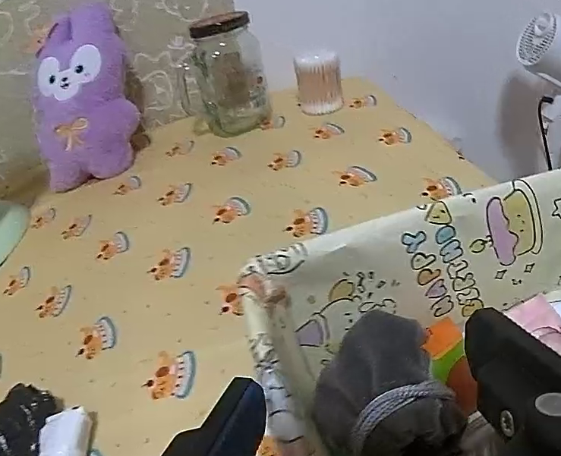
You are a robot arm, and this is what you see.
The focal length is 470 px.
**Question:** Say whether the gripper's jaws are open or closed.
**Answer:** open

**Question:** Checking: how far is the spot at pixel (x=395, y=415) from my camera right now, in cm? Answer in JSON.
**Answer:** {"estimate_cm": 13.3}

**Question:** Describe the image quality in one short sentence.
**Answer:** The image is evenly lit but slightly soft and grainy.

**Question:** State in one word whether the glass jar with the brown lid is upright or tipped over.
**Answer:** upright

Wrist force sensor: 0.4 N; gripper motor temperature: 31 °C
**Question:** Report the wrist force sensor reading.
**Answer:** 0.4 N

